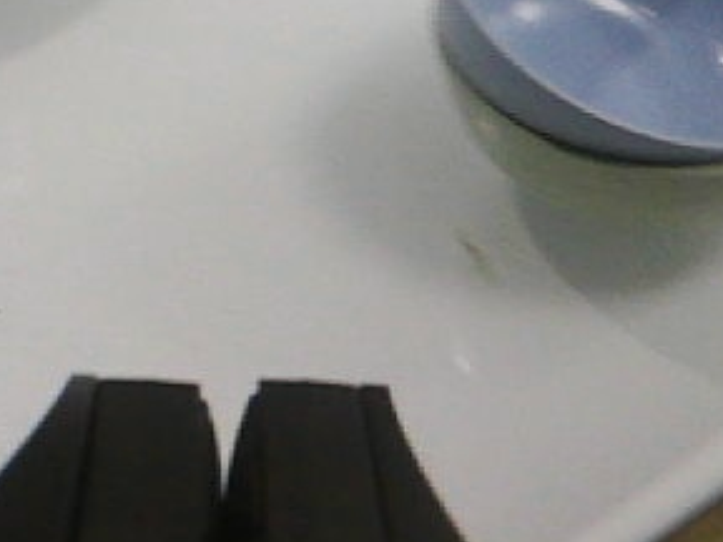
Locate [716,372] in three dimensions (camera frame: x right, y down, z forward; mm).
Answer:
(104, 29, 382)

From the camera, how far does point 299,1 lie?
0.497 metres

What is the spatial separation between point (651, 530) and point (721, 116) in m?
0.145

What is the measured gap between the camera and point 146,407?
0.109 m

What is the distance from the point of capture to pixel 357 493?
0.323ft

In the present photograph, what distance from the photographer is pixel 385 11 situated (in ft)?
1.609

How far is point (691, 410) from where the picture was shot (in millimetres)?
374

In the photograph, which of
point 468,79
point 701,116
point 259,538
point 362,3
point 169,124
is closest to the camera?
point 259,538

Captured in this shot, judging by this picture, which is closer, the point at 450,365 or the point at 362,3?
the point at 450,365

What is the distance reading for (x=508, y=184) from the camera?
0.429m

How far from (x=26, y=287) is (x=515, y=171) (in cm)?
16.5

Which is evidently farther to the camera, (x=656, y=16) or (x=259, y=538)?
(x=656, y=16)

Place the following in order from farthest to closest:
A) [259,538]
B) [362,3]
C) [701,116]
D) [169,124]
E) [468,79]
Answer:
[362,3] > [169,124] > [701,116] > [468,79] > [259,538]

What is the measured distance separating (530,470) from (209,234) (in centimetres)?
13.4

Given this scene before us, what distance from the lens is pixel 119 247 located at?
0.415 m

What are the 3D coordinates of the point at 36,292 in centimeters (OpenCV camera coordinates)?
(-10.8, 0.7, 40.4)

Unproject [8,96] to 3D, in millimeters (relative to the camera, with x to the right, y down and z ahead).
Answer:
(-136, -67, 463)

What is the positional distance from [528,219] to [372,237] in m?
0.052

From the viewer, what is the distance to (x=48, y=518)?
8.9 cm

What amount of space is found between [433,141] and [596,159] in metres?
0.097

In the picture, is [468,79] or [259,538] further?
[468,79]

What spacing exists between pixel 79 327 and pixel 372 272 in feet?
0.321

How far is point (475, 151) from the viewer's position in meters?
0.440
